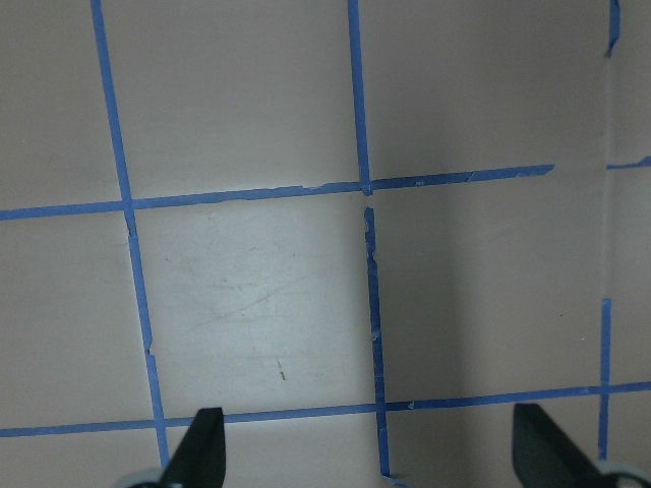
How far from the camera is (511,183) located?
1.533ft

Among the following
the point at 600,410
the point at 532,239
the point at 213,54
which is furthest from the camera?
the point at 600,410

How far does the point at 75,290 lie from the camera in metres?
0.487

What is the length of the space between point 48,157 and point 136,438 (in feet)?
1.019

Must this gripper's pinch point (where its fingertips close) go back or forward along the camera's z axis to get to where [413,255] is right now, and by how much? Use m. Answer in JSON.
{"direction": "forward", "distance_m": 0.320}

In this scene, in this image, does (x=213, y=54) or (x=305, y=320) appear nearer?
(x=213, y=54)

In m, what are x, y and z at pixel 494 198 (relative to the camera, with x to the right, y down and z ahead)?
(0.166, -0.047, 0.470)

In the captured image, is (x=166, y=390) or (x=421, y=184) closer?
(x=421, y=184)

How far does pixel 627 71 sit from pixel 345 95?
0.270m

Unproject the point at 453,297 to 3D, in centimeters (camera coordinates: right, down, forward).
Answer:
(12.9, 5.3, 48.8)

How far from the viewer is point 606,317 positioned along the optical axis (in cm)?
49.1

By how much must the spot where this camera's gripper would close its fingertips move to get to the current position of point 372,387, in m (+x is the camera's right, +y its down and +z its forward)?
(0.035, 0.095, 0.345)

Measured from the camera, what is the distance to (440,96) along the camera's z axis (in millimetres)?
453

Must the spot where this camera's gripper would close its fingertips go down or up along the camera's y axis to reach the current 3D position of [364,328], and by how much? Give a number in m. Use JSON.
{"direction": "down", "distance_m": 0.029}

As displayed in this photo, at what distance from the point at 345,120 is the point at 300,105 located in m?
0.046

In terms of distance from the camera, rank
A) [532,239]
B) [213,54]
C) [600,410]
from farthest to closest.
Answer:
[600,410]
[532,239]
[213,54]

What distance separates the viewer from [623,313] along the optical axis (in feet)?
1.608

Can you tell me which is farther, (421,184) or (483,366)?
(483,366)

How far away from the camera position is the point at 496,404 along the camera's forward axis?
508mm

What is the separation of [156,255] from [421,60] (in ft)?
1.065

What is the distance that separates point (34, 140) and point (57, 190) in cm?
5.2

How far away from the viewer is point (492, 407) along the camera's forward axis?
1.670ft

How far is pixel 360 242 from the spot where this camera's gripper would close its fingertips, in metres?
0.324

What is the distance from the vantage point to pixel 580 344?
49.6cm

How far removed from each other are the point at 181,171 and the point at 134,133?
57 mm

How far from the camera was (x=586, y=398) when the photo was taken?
0.507 m

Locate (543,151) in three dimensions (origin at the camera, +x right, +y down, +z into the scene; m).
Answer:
(0.211, -0.092, 0.462)
